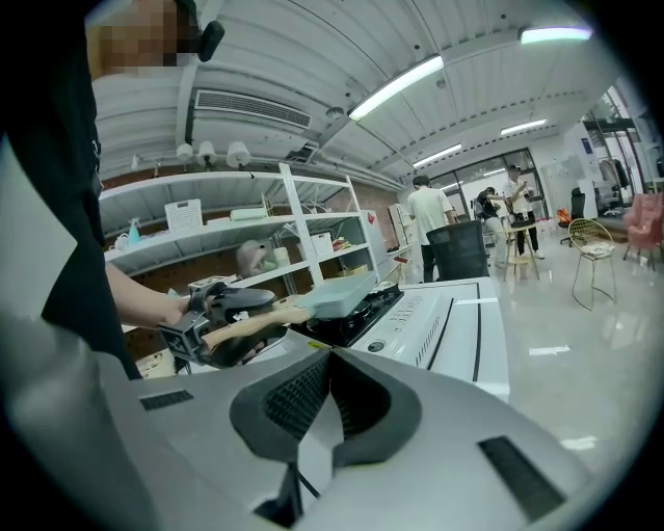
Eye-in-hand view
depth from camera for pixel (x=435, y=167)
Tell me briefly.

From where the picture was taken, pixel (x=435, y=167) is about 12.4 ft away.

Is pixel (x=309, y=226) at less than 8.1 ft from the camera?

Yes

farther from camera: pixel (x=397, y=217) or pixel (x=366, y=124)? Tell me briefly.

Between pixel (x=397, y=217) and pixel (x=366, y=124), the more distant from the lens is pixel (x=397, y=217).

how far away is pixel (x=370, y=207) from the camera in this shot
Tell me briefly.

The distance from the camera to pixel (x=370, y=207) is 12.2 ft.

